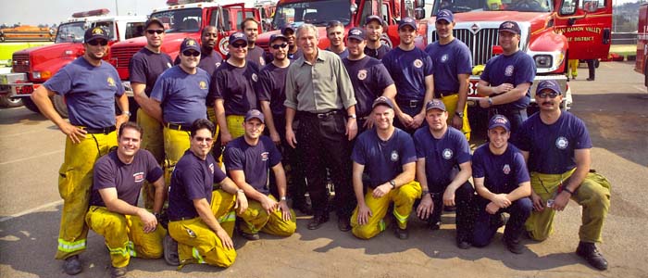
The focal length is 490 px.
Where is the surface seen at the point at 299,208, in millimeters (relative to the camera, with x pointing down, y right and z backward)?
(716, -255, -5082)

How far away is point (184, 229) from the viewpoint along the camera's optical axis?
386 cm

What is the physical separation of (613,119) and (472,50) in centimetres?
419

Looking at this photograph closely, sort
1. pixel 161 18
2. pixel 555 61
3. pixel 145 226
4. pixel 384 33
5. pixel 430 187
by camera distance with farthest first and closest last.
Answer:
1. pixel 161 18
2. pixel 384 33
3. pixel 555 61
4. pixel 430 187
5. pixel 145 226

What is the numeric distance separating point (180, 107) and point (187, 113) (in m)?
0.09

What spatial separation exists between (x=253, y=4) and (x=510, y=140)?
24.5ft

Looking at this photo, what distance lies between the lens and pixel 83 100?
3.99 metres

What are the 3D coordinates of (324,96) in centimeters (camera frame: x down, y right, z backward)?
(-38, 0, -442)

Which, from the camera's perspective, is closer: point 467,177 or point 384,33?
point 467,177

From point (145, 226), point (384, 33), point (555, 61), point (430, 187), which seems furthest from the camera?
point (384, 33)

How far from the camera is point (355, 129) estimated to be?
14.8ft

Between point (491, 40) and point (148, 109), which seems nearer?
point (148, 109)

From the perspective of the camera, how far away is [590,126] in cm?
872

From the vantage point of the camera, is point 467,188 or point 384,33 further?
point 384,33

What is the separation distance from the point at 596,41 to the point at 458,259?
8431 millimetres

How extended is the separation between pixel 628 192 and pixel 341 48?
11.3ft

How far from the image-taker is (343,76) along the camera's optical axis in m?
4.46

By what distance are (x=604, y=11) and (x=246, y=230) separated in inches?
369

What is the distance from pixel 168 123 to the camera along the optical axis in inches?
177

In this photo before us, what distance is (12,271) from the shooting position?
390cm

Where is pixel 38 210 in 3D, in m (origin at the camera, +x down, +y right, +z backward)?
(0.77, -3.08, -5.28)

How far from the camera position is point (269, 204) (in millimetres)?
4270

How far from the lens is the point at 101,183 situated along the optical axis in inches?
146
